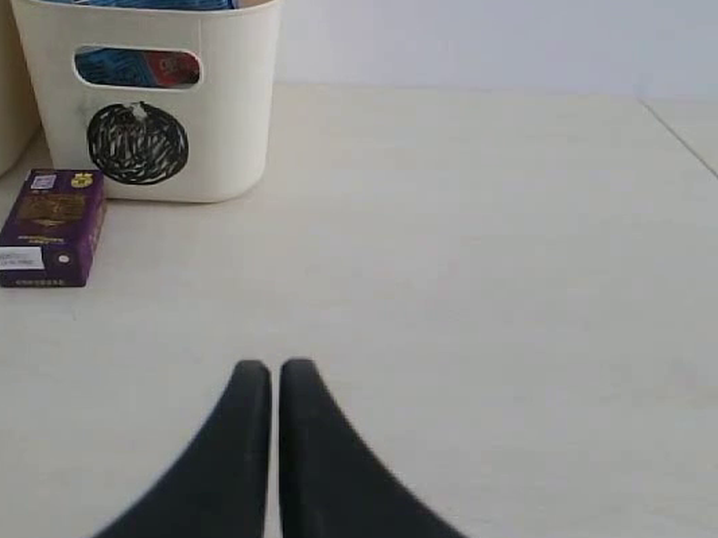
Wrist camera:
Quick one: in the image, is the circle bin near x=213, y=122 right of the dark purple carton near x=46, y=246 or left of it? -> Right
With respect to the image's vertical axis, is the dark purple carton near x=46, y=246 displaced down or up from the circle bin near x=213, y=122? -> Down
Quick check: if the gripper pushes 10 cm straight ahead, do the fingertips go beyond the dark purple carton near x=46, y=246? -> No
